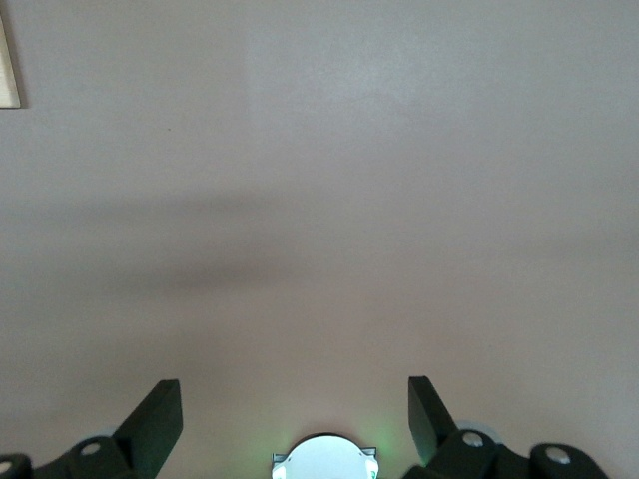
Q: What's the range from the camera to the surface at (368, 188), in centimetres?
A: 56.1 centimetres
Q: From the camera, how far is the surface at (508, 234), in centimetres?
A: 59.4 centimetres
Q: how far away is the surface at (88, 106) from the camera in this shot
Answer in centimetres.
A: 50.6 centimetres
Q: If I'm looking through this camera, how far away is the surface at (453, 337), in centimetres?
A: 63.8 centimetres
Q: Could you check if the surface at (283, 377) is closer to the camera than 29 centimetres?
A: no
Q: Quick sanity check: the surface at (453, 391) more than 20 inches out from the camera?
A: yes
